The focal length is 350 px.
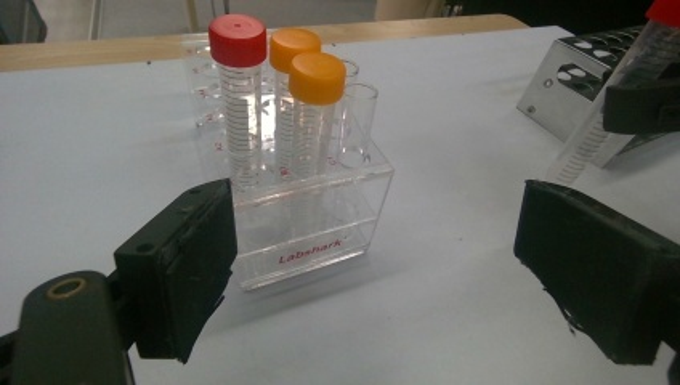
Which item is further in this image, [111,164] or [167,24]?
[167,24]

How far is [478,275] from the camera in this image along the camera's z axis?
0.715ft

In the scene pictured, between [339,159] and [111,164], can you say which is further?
[111,164]

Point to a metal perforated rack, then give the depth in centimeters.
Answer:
[590, 79], 30.3 centimeters

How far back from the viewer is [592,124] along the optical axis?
0.568ft

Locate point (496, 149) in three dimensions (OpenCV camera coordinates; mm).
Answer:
(140, -38, 310)

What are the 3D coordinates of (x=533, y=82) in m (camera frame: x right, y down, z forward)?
(0.190, -0.108, 0.340)

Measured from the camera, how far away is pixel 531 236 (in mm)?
96

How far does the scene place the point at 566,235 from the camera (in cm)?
8.3

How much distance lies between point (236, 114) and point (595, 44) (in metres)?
0.337

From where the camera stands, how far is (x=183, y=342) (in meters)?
0.071

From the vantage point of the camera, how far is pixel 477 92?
37.7cm

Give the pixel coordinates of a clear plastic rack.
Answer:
[310, 220]

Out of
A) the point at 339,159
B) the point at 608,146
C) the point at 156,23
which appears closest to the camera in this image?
the point at 339,159

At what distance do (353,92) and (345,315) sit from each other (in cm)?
11.7

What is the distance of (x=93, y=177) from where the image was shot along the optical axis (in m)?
0.233

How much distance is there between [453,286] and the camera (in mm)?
210

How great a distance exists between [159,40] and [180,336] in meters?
0.437

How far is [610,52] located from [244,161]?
1.107ft
